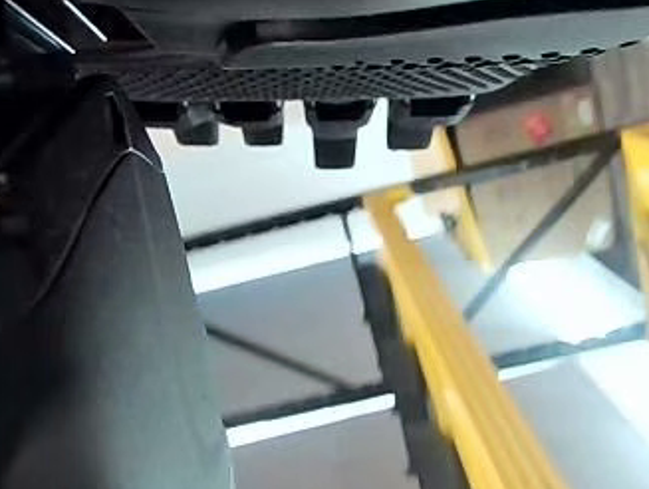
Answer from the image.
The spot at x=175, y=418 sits 3.2in from the camera.
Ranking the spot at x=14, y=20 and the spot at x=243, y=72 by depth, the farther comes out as the spot at x=243, y=72.
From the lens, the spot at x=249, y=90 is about 3.9in away.
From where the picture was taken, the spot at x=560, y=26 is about 2.7in away.
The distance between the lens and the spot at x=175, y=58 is 3.0in.
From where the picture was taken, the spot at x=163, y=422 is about 3.0in away.
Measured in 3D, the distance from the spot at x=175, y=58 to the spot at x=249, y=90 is 0.9in.
